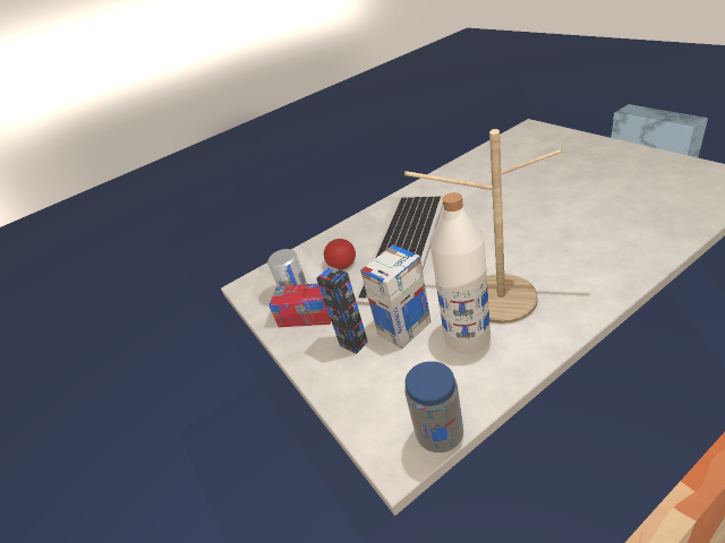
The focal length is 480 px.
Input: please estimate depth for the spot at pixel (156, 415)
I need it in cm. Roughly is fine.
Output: 216 cm
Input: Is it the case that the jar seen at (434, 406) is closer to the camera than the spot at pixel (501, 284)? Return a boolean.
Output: True
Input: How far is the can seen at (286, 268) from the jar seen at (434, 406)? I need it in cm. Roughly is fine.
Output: 49 cm
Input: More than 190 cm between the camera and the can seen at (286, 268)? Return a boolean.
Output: False
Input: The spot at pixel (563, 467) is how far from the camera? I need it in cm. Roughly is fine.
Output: 160 cm
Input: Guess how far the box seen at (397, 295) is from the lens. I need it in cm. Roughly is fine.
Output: 86 cm
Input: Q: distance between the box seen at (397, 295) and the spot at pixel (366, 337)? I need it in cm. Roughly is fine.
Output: 14 cm
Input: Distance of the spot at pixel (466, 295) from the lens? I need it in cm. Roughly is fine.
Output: 80 cm
